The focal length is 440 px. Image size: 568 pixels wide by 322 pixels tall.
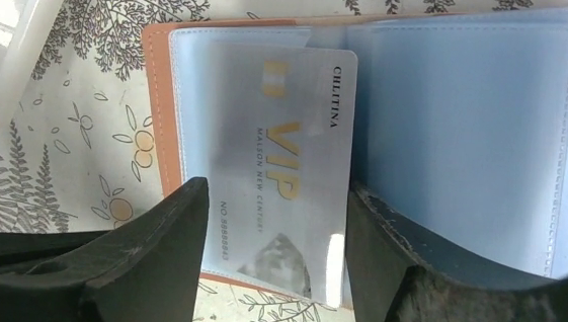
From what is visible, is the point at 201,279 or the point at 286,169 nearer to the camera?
the point at 286,169

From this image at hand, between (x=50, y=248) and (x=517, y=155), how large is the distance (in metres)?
0.15

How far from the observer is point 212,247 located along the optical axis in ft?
0.55

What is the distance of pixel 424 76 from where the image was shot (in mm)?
123

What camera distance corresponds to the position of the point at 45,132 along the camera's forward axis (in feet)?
0.66

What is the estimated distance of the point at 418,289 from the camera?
70 millimetres

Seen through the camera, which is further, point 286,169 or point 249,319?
point 249,319

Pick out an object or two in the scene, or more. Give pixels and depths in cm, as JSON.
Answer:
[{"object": "credit card", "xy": [284, 152], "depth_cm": 14.3}]

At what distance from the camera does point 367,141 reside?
0.14 metres

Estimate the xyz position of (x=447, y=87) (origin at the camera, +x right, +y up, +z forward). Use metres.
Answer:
(0.045, 0.021, 0.121)

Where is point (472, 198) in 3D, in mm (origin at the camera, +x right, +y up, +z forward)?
(54, -11, 126)

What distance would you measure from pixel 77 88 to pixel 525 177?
0.571 ft

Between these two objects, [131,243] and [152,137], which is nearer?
[131,243]

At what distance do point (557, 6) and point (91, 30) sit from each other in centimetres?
16.7

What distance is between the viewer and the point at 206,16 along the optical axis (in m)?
0.16

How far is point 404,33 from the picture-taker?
0.403 ft

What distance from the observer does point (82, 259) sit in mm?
79

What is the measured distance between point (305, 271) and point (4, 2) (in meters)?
0.14
